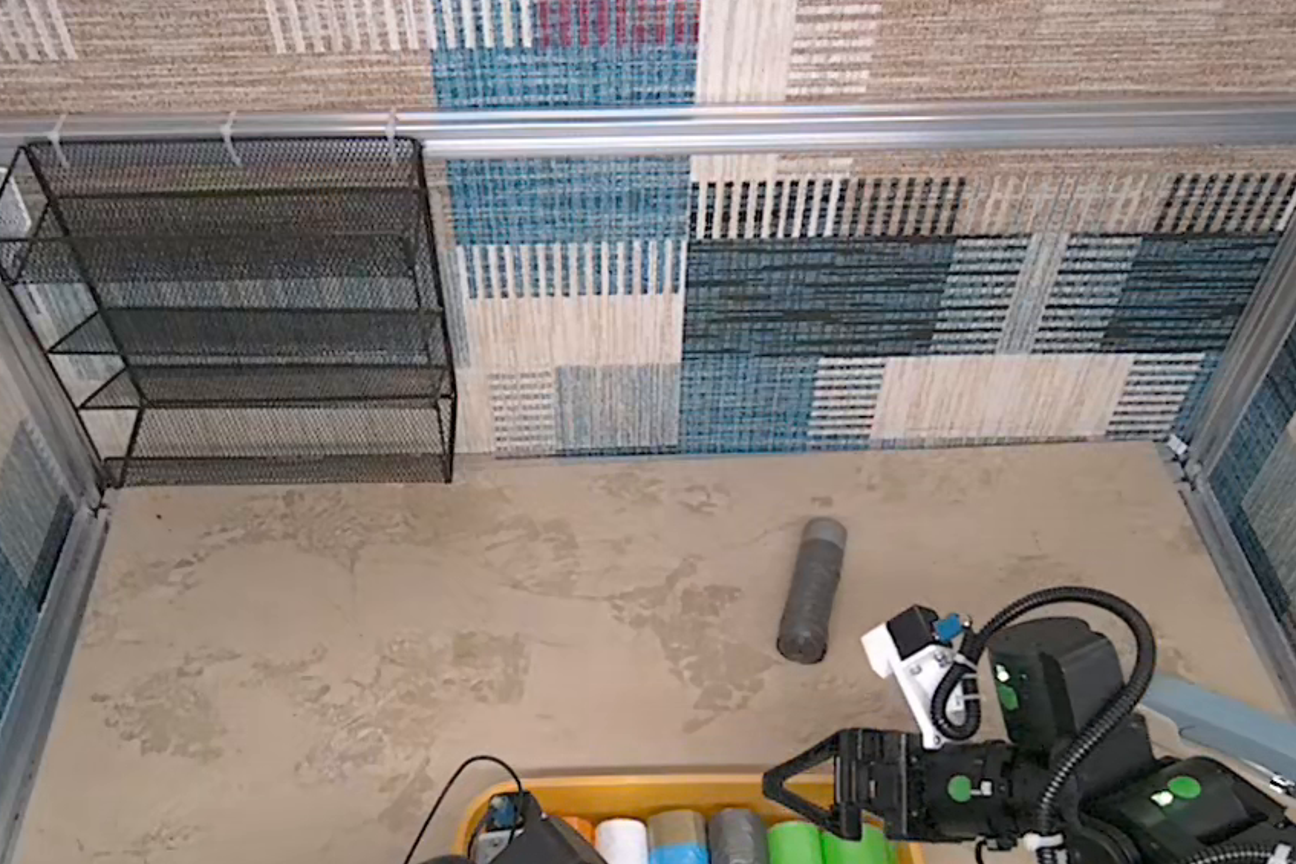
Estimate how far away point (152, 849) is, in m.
0.96
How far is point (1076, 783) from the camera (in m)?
0.62
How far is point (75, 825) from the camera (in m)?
0.99
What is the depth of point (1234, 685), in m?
1.05
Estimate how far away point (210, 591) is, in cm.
114.0
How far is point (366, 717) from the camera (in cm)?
104.2
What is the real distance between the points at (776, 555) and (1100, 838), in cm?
58.7
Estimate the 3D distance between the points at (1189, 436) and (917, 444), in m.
0.29
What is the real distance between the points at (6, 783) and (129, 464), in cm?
31.6
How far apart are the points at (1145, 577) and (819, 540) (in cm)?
32.9
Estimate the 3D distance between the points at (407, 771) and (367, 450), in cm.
40.2
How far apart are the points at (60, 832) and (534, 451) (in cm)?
59.0
